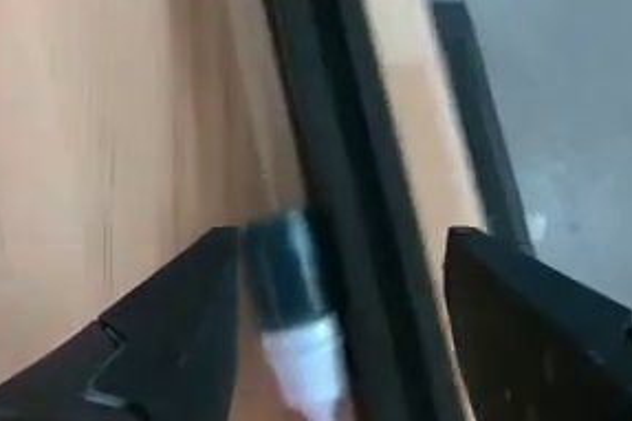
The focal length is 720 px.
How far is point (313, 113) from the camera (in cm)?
16.4
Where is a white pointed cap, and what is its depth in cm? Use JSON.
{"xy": [298, 338], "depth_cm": 15.0}
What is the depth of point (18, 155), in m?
0.163
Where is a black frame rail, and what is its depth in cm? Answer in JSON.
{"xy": [327, 148], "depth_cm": 16.2}
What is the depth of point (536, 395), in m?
0.081
